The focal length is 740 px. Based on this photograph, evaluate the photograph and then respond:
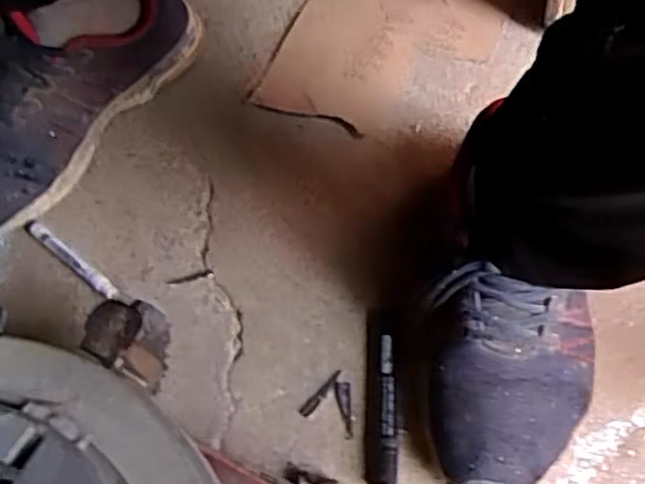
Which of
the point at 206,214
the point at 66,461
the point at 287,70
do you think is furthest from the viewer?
the point at 287,70

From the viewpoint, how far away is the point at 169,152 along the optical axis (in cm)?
64.2

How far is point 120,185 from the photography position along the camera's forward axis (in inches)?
24.88

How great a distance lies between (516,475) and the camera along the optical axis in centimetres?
46.3

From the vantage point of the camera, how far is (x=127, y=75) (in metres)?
0.63

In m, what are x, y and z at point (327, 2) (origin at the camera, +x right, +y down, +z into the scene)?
(0.005, -0.232, 0.725)

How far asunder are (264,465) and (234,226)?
0.646 ft

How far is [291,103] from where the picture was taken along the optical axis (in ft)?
2.19

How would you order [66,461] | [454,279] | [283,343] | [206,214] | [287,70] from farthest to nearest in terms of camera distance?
[287,70], [206,214], [283,343], [454,279], [66,461]

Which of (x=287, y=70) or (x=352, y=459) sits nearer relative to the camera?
(x=352, y=459)

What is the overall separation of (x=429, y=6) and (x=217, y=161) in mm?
258

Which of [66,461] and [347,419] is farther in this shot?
[347,419]

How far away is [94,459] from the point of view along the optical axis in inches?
16.05

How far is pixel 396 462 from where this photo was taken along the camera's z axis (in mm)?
493

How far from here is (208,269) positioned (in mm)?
588

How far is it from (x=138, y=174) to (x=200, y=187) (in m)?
0.06

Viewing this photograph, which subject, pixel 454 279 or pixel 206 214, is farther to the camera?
pixel 206 214

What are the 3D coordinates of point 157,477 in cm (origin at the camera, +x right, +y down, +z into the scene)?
(-9.3, 13.2, 41.6)

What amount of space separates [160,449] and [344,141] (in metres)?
0.32

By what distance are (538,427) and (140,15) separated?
0.44m

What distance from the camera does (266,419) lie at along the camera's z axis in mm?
523

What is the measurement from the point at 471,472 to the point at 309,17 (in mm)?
452

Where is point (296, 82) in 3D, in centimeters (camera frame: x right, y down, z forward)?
(-2.4, -14.4, 67.6)
